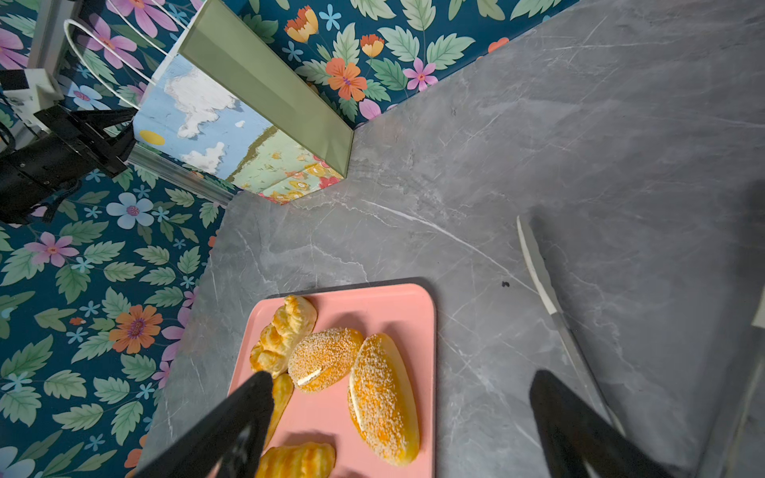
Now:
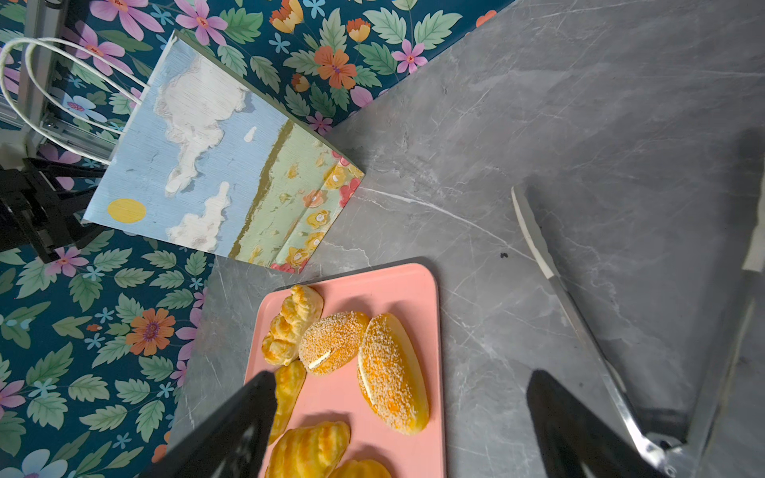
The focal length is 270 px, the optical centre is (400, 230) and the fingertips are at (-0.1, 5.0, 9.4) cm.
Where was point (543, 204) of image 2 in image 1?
[547, 235]
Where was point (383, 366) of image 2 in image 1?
[375, 391]
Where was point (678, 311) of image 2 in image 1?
[683, 361]
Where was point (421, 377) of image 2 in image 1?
[414, 405]
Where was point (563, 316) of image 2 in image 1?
[564, 353]
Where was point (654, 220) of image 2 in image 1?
[661, 263]
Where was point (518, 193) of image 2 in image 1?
[524, 222]
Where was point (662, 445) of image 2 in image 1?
out of view
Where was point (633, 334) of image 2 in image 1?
[636, 380]
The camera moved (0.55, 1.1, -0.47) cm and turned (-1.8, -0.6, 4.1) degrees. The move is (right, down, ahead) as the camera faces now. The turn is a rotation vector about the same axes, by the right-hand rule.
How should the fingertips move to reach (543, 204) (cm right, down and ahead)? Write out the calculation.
In image 1: (547, 235)
Lens distortion: small, but non-square pixels can throw off triangulation
Depth by eye ≈ 27.0 cm
Right of the camera = (x − centre x) × depth / focal length = (543 − 400) × 27.0 / 270 = 14.3 cm
Down from the camera = (y − centre y) × depth / focal length = (204 − 230) × 27.0 / 270 = -2.6 cm
Offset = (right, down, depth) − fingertips = (14.3, -2.6, 27.0) − (-0.1, 5.0, 9.4) = (14.4, -7.6, 17.6) cm
Is that point where the fingertips would close? no
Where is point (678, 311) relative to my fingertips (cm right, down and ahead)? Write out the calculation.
In image 1: (683, 361)
Lens distortion: small, but non-square pixels can throw off triangulation
Depth by eye ≈ 19.1 cm
Right of the camera ≈ 19.8 cm
Down from the camera ≈ 5.5 cm
Offset = (right, down, depth) − fingertips = (19.8, 5.5, 19.1) − (-0.1, 5.0, 9.4) = (19.9, 0.5, 9.7) cm
Is that point where the fingertips would close? no
